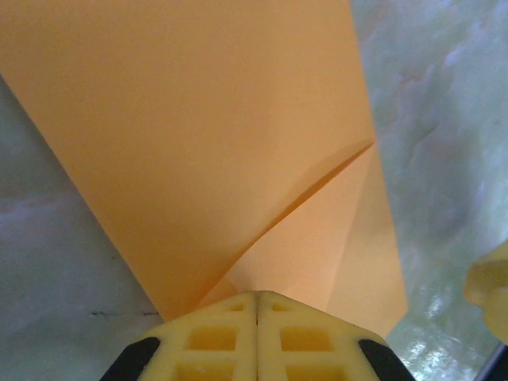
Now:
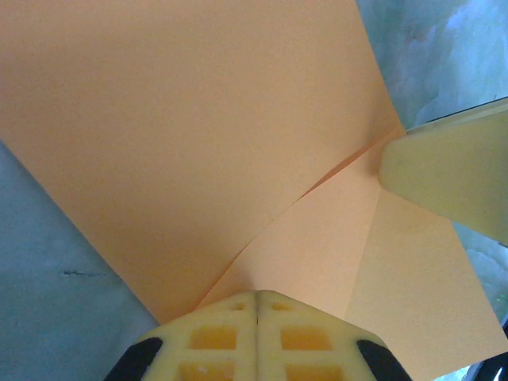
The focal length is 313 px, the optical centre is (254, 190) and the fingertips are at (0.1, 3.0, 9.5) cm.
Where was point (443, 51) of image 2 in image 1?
[441, 86]
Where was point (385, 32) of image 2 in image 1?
[382, 78]
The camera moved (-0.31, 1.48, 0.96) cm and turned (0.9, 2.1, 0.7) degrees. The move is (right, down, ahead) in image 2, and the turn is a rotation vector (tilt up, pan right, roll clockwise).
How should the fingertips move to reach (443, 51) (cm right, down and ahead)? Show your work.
In image 1: (441, 86)
Lens distortion: small
Without the rotation = (441, 86) rotated by (-0.9, -2.1, -0.7) degrees = (424, 91)
Disparity in y = 91 - 51 = 40 px
Pixels from centre = 91 - 190 = -99 px
Depth = (focal length · move down - pixels from centre · move ahead) / disparity = (313 · 1.48 - (-99) · 0.96) / 40 = (463.24 - (-95.04)) / 40 = 558.28 / 40 = 14.0 cm
Right of the camera = (x - centre x) · depth / focal length = (443 - 254) · 14.0 / 313 = 8.5 cm
Down from the camera = (y - centre y) · depth / focal length = (51 - 190) · 14.0 / 313 = -6.2 cm
Offset = (right, down, depth) - fingertips = (8.5, -6.2, 14.0) - (0.1, 3.0, 9.5) = (8.4, -9.2, 4.5) cm
Between the fingers? no
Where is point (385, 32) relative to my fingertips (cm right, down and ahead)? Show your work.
In image 1: (382, 78)
Lens distortion: small
Without the rotation = (382, 78) rotated by (-0.9, -2.1, -0.7) degrees = (367, 84)
Disparity in y = 84 - 32 = 52 px
Pixels from centre = 84 - 190 = -106 px
Depth = (focal length · move down - pixels from centre · move ahead) / disparity = (313 · 1.48 - (-106) · 0.96) / 52 = (463.24 - (-101.76)) / 52 = 565 / 52 = 10.9 cm
Right of the camera = (x - centre x) · depth / focal length = (385 - 254) · 10.9 / 313 = 4.6 cm
Down from the camera = (y - centre y) · depth / focal length = (32 - 190) · 10.9 / 313 = -5.5 cm
Offset = (right, down, depth) - fingertips = (4.6, -5.5, 10.9) - (0.1, 3.0, 9.5) = (4.5, -8.5, 1.4) cm
Between the fingers? no
